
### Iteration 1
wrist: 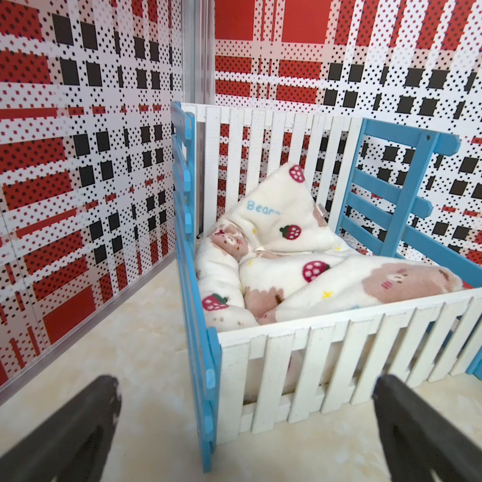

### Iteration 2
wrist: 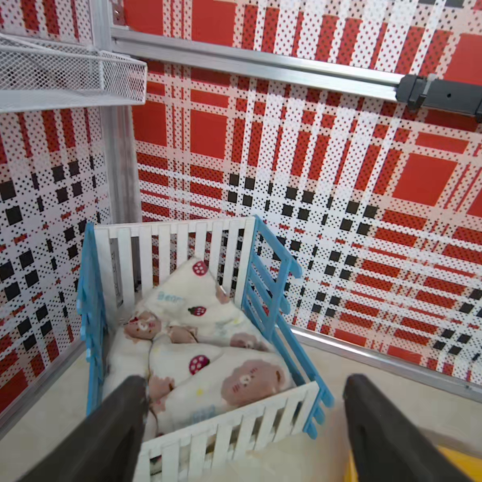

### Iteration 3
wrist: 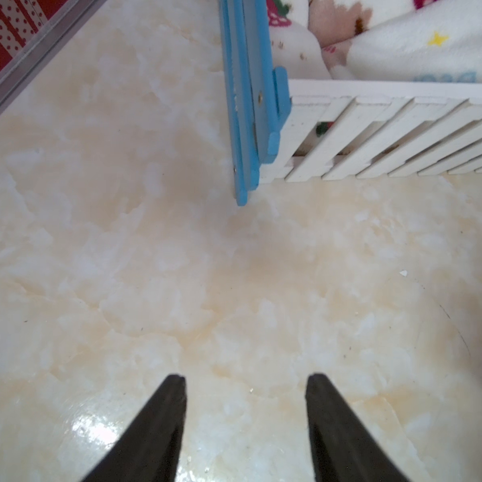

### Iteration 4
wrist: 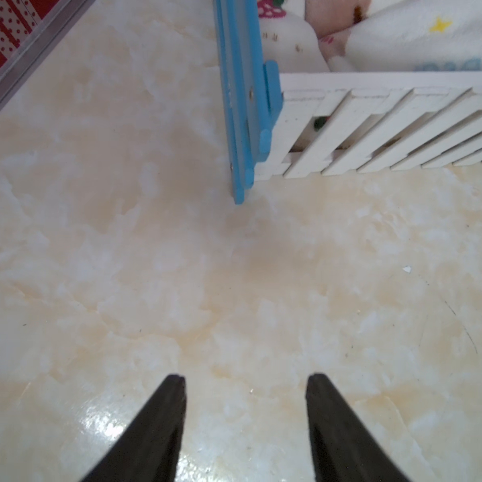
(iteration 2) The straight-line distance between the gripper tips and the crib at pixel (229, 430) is twenty-eight centimetres.
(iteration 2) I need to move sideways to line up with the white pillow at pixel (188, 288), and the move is ten centimetres left.
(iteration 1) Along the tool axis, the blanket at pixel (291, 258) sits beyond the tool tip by twenty-two centimetres.
